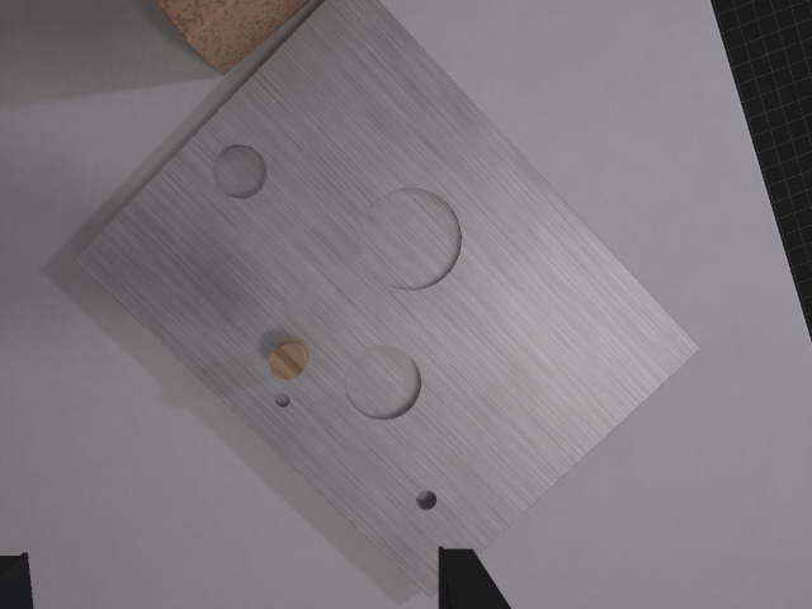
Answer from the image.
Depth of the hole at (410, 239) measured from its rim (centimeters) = 0.3
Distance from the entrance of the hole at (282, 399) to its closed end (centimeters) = 0.4
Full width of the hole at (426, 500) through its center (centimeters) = 0.9
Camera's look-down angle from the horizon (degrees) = 83
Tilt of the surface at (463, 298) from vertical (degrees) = 90
